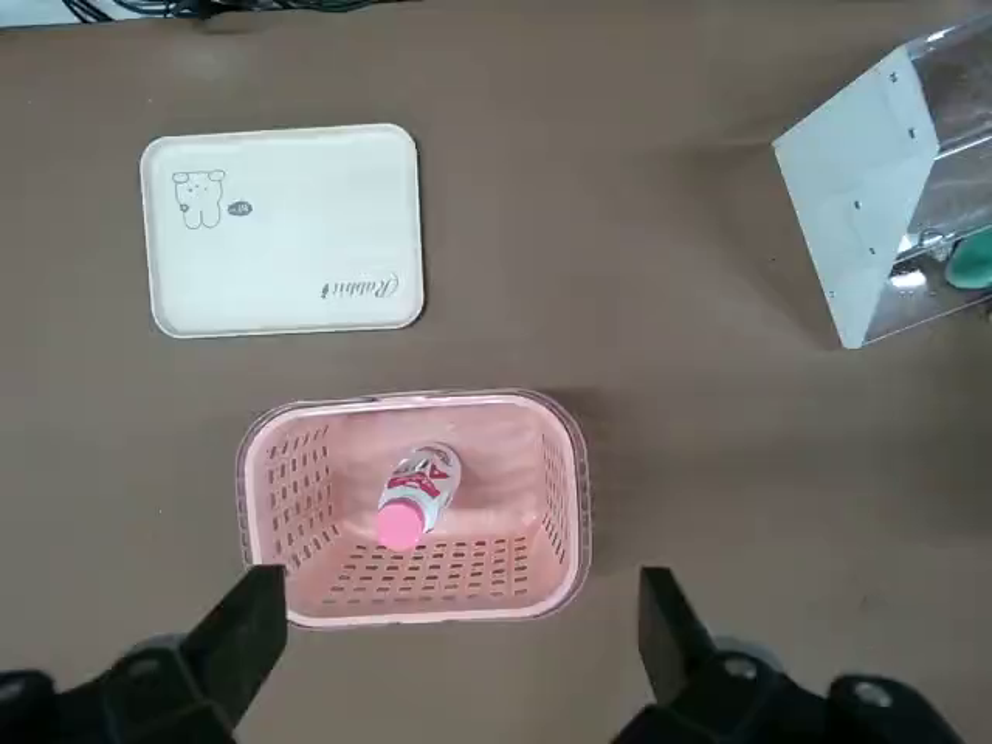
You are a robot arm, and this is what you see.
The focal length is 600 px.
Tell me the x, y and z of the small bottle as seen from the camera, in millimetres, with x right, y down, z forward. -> (-67, 94, 506)
